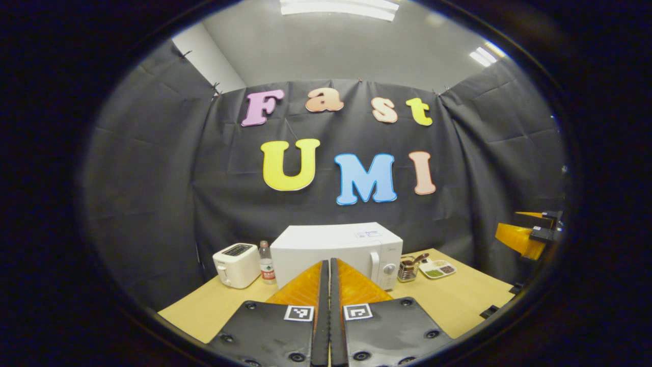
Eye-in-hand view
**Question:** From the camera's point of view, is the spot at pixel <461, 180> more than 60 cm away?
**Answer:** Yes.

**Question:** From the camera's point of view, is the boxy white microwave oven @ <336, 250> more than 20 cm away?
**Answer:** Yes.

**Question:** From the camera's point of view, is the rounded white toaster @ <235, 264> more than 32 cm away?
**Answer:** Yes.

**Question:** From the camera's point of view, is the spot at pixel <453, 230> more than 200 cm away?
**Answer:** No.

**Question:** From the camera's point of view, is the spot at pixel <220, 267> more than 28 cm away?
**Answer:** Yes.

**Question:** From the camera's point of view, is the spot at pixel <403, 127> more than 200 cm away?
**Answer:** No.

